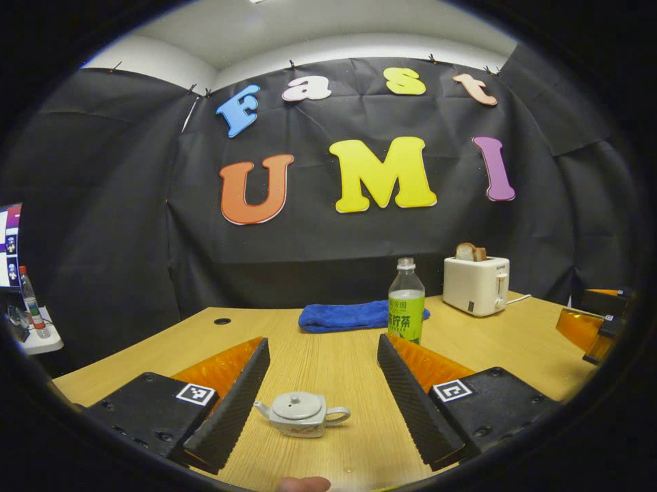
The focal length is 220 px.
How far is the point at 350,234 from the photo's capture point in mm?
698

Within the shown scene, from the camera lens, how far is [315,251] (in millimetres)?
704

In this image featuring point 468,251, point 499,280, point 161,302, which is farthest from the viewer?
point 161,302

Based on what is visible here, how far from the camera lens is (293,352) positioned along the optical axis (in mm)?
395

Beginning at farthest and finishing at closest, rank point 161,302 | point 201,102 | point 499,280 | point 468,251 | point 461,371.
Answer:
1. point 201,102
2. point 161,302
3. point 468,251
4. point 499,280
5. point 461,371

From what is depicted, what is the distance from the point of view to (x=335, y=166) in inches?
28.41

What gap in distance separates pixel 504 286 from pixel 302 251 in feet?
2.01

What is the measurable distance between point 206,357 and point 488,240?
0.92 metres

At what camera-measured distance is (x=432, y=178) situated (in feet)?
2.17

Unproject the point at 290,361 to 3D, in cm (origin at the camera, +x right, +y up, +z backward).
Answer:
(-7.0, -24.9, -35.5)

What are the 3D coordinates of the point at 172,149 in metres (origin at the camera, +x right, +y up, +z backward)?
(-0.750, 0.544, -0.764)

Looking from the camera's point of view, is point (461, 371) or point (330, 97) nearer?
point (461, 371)

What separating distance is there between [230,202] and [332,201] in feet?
1.28

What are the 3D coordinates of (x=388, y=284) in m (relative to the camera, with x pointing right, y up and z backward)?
(0.195, -0.141, -0.680)

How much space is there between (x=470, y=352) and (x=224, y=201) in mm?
918

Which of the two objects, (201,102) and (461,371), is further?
(201,102)

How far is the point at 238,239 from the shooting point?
0.74 m

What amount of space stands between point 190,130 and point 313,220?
2.884ft

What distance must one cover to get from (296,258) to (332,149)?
458 mm

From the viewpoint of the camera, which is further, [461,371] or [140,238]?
[140,238]

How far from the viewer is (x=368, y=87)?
71.4 centimetres

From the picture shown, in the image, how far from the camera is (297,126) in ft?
2.50

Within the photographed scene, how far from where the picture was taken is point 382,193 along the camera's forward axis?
2.268ft
